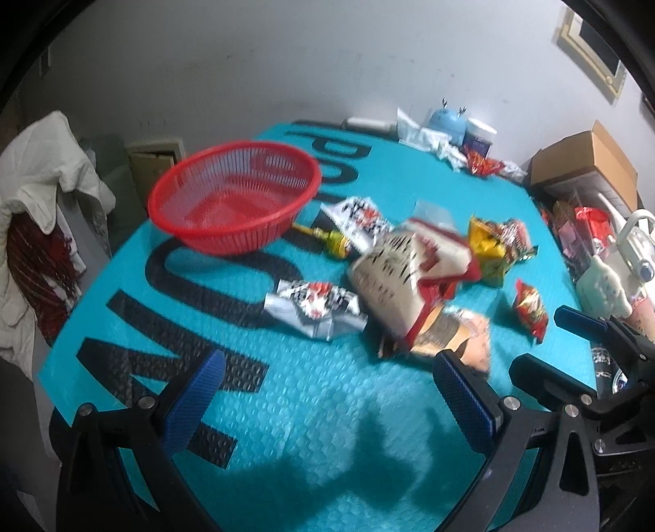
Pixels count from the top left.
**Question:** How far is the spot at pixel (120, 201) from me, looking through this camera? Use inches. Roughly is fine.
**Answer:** 28

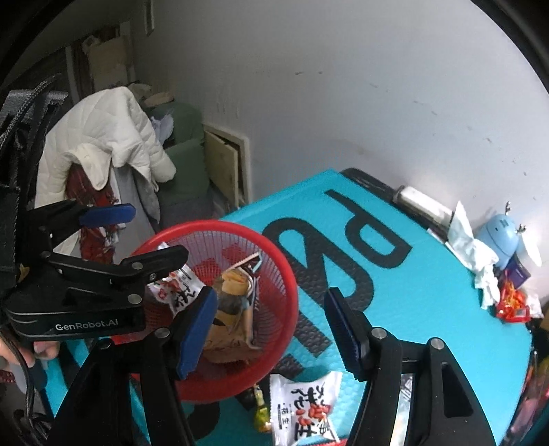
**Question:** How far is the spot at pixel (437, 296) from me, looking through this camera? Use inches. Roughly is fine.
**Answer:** 8

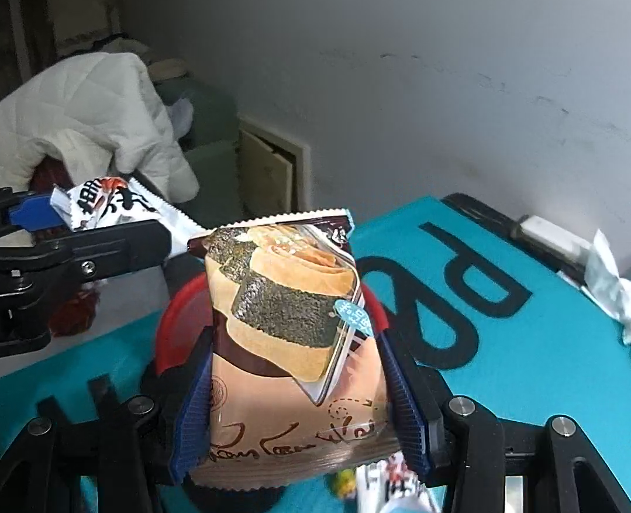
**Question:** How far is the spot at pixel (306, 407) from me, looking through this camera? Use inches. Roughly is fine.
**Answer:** 4

